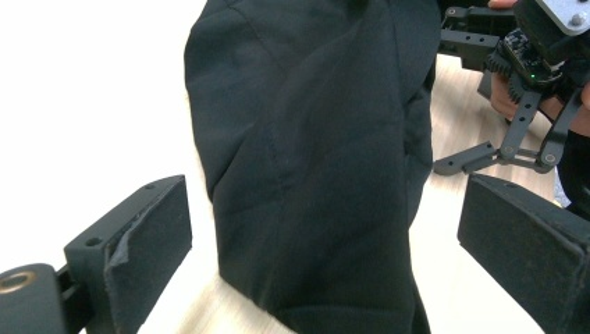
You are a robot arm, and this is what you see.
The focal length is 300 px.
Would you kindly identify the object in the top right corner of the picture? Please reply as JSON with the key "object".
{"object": "black mechanical gripper"}

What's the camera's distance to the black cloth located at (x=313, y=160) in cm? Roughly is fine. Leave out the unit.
12

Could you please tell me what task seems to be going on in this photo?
Someone seems to be handling or folding a piece of dark fabric with grippers.

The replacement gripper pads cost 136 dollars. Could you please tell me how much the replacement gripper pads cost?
The replacement gripper pads cost 136 dollars.

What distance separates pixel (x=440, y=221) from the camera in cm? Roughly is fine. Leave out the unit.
22

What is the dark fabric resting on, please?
The dark fabric is resting on a pale, light-coloured surface.

